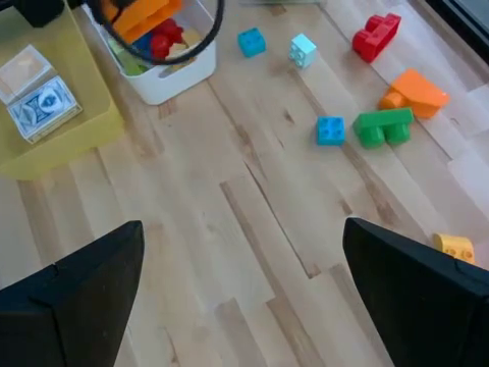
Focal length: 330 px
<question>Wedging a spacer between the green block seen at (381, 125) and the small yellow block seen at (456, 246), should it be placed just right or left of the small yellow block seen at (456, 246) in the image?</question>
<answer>left</answer>
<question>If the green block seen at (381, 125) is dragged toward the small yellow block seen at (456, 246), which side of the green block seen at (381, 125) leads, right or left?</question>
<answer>right</answer>
